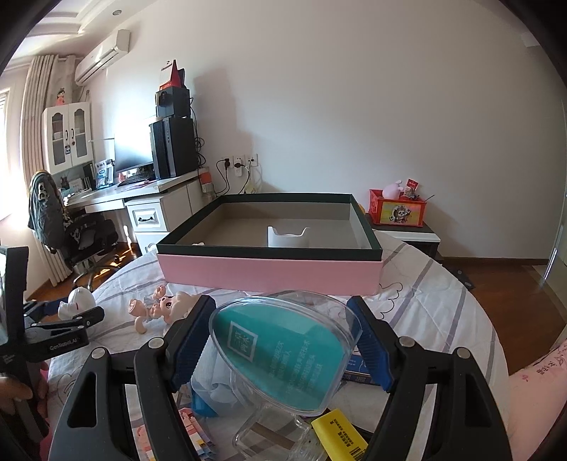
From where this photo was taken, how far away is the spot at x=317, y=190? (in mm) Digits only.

1369

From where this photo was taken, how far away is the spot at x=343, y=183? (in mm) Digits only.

1320

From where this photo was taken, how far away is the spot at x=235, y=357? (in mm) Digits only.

80

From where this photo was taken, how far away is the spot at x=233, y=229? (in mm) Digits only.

416

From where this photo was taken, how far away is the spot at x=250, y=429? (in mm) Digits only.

107

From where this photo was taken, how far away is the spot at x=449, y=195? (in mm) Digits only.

1190

